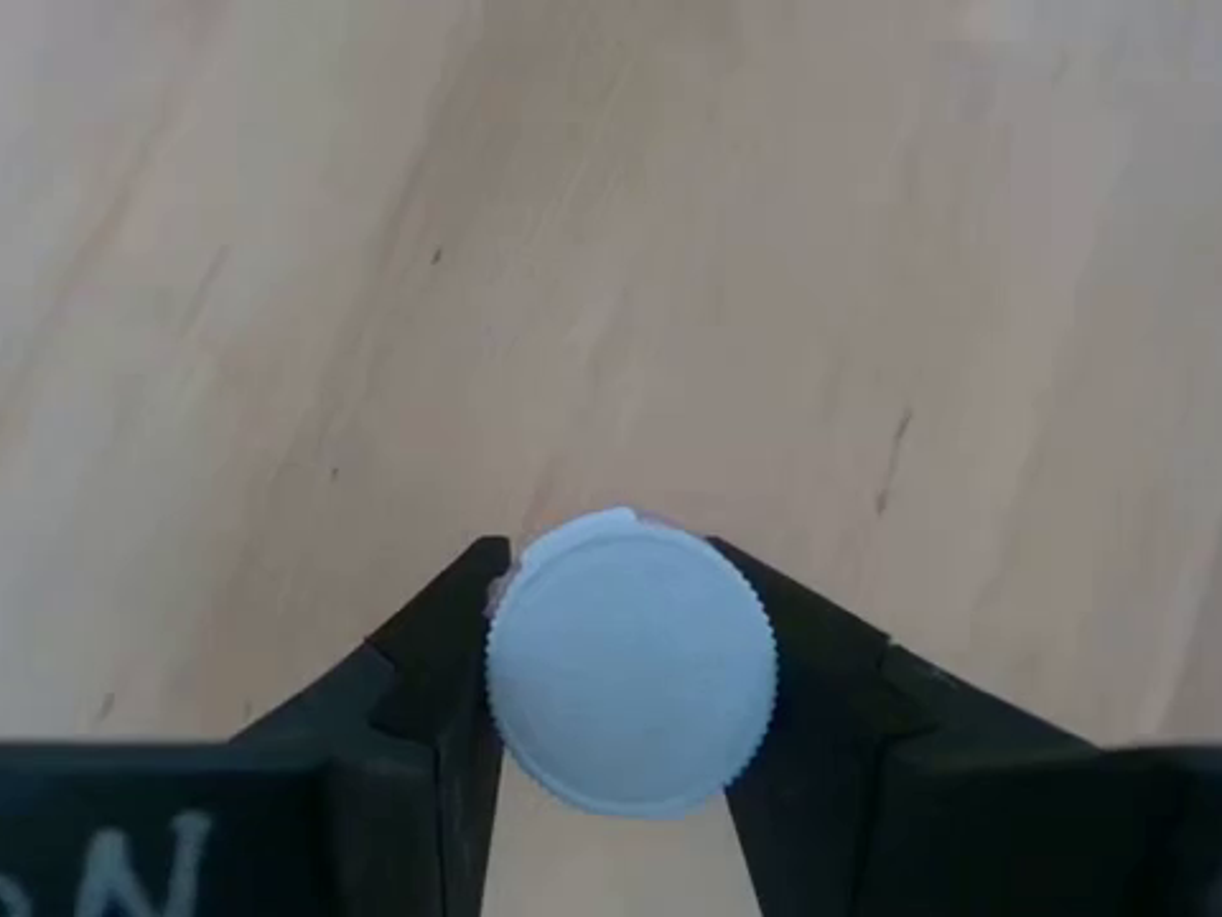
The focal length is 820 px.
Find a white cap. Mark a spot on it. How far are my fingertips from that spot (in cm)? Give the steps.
Where the fingertips would meet: at (605, 590), depth ≈ 10.9 cm
White cap: at (627, 668), depth ≈ 7.7 cm
Forward = object depth − fingertip depth = 7.7 − 10.9 = -3.2 cm
Right of the fingertips ≈ -0.1 cm
Down from the fingertips ≈ 0.2 cm
Straight-line distance = √(forward² + right² + down²) = √((-3.2)² + (-0.1)² + 0.2²) = 3.2 cm
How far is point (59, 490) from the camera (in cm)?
15.1
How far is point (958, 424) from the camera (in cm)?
17.2
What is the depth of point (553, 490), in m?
0.161
